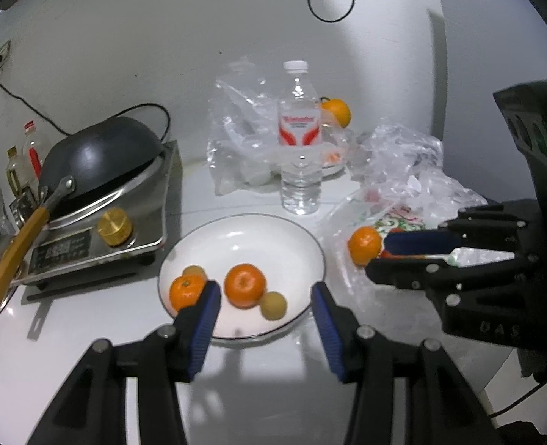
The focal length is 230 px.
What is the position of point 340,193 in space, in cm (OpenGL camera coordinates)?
(12.3, 5.3, -41.0)

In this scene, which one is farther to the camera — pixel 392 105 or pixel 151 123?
pixel 392 105

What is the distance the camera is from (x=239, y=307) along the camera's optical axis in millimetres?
217

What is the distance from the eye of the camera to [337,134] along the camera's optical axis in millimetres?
434

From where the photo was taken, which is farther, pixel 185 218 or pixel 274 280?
pixel 185 218

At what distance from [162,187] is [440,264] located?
1.045ft

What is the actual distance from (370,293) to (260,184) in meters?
0.298

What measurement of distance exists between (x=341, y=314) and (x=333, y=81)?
703mm

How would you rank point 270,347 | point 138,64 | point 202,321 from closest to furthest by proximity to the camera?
point 202,321
point 270,347
point 138,64

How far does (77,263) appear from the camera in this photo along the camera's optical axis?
19.5cm

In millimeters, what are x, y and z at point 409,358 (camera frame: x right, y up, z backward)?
(49, -48, -62)

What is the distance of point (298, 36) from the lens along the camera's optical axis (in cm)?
49.6

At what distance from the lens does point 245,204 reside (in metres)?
0.398

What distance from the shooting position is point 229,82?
0.326m

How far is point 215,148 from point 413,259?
0.356 meters

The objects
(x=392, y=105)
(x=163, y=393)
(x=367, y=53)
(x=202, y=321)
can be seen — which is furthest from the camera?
(x=392, y=105)

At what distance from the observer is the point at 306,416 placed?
0.131 meters

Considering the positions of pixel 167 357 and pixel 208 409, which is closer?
pixel 167 357

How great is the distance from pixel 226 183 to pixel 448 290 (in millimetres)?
401

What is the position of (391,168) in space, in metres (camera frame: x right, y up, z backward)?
(0.188, 0.086, -0.328)

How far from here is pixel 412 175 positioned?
1.070ft

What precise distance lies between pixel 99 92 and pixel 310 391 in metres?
0.741

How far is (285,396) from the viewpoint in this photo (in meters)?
0.147
